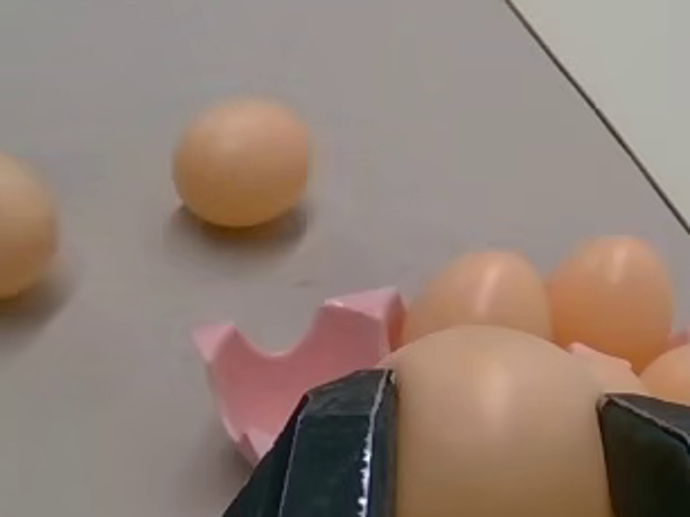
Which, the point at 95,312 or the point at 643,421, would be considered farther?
the point at 95,312

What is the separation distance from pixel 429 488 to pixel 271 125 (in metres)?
0.211

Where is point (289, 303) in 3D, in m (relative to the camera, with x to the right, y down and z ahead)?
(-0.017, 0.014, 0.279)

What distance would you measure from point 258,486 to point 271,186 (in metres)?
0.217

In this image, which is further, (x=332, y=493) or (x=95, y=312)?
(x=95, y=312)

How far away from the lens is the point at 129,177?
0.317m

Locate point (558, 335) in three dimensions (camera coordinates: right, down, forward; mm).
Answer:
(60, 21, 244)

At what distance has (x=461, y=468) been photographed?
0.092 meters

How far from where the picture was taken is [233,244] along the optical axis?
0.974 feet

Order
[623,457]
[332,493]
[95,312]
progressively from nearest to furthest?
[332,493] → [623,457] → [95,312]

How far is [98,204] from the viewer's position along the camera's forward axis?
30.1 centimetres

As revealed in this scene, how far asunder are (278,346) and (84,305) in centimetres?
5.6

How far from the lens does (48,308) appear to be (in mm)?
258

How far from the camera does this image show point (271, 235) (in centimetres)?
30.4

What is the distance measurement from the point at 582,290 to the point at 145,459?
0.125 m

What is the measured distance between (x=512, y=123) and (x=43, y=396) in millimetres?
255

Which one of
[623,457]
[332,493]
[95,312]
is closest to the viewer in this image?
[332,493]

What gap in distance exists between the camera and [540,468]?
92 millimetres

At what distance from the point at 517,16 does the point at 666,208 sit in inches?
7.66

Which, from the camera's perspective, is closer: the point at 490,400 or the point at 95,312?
the point at 490,400

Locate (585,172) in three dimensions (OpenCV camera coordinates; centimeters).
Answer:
(10.5, -3.7, 38.4)

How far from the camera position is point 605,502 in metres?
0.094

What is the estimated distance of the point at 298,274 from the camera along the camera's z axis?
0.291 m
